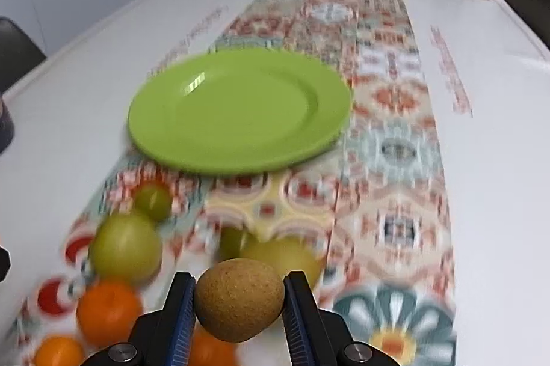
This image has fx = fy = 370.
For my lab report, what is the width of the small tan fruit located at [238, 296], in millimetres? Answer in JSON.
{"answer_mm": 28}
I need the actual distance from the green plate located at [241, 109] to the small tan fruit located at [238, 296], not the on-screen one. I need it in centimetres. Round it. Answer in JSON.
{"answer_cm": 28}
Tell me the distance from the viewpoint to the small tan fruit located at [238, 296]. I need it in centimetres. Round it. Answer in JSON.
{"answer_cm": 10}
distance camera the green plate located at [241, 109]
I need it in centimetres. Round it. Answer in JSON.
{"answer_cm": 36}
